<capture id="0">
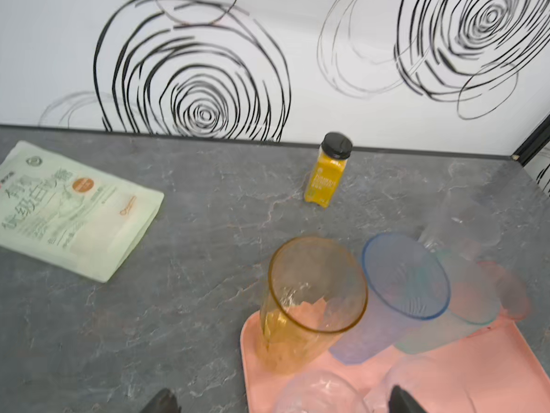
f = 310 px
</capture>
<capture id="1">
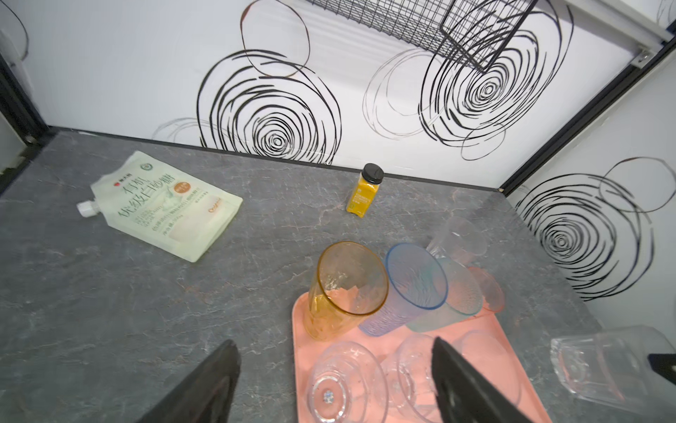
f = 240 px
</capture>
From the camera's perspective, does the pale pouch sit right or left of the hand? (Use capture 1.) left
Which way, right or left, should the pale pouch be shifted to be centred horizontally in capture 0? right
